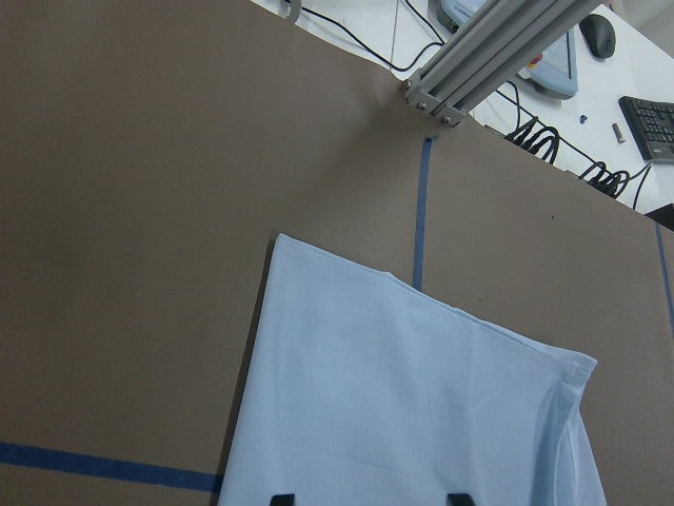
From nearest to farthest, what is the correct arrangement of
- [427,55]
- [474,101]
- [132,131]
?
[132,131] → [474,101] → [427,55]

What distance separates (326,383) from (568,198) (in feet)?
1.327

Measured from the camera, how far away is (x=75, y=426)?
27.5 centimetres

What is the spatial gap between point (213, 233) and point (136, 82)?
0.128 m

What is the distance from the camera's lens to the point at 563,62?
0.866 meters

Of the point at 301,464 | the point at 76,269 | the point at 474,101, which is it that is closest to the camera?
the point at 76,269

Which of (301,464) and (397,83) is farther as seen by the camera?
(397,83)

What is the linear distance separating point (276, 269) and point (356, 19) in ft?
1.523

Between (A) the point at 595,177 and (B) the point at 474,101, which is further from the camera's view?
(A) the point at 595,177

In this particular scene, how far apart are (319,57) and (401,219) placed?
0.175 meters

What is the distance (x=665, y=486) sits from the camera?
50.2cm

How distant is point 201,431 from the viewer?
0.306 m

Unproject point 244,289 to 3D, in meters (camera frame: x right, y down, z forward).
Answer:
(-0.067, 0.024, 0.352)

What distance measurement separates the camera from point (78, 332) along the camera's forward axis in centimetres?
29.2

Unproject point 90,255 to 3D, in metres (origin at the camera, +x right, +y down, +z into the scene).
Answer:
(-0.156, 0.000, 0.309)

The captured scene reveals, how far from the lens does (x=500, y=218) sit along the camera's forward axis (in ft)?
1.701

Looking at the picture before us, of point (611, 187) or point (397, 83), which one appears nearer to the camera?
point (397, 83)

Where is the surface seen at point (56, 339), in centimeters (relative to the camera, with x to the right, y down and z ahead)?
(-16.4, 4.9, 28.5)

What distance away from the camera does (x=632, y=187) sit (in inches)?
35.56

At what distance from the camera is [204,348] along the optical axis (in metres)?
0.324

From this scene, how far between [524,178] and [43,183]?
18.78 inches

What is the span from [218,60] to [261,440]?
0.987 ft

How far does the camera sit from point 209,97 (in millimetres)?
392
